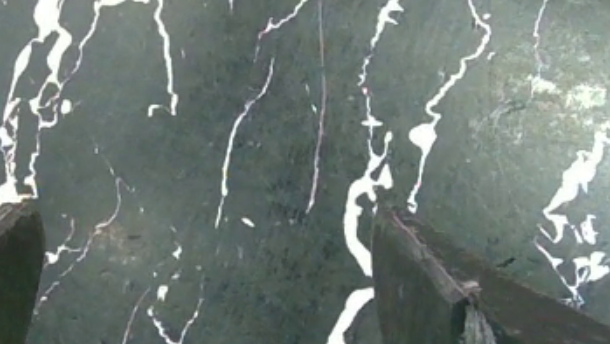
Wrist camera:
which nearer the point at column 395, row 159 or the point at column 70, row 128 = point at column 395, row 159
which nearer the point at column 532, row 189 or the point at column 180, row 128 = point at column 532, row 189
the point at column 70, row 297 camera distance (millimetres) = 248
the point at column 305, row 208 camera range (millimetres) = 222
